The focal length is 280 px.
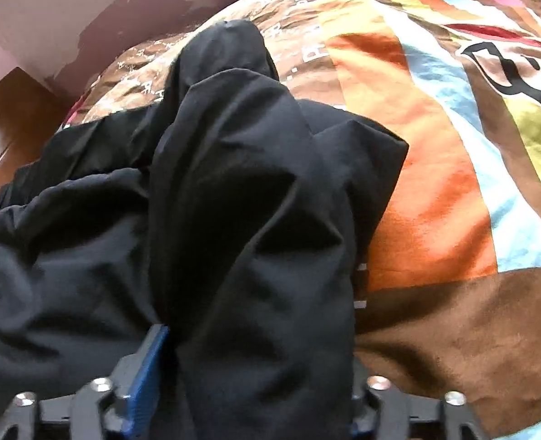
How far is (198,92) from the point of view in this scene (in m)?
0.09

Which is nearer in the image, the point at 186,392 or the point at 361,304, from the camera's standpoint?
the point at 186,392

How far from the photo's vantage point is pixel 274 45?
0.30m

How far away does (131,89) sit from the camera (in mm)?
461

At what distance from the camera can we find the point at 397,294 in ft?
0.35

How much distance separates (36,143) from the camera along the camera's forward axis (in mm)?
923

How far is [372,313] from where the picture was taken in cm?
10.7

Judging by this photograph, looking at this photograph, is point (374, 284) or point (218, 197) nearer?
point (218, 197)

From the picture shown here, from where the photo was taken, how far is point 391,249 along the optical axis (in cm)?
11.6

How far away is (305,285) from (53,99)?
1607 millimetres

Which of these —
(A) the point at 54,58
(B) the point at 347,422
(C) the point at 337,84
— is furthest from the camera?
(A) the point at 54,58

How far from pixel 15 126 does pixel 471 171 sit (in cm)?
148.3

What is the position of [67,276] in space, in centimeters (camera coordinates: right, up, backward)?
(-9.4, -2.4, -10.3)

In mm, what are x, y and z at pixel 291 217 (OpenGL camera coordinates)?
(6, 1, -79)

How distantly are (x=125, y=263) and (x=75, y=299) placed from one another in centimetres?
3.0

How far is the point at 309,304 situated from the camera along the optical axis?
7.4cm

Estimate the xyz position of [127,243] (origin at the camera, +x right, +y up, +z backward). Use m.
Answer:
(-0.066, -0.010, -0.117)

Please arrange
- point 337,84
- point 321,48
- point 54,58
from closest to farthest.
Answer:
point 337,84 < point 321,48 < point 54,58

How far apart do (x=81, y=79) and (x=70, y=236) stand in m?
1.46

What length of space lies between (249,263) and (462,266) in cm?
9.6

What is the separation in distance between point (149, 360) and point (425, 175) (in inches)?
5.84

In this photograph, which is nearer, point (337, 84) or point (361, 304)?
point (361, 304)

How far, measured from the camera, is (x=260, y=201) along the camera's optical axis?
8.2 cm
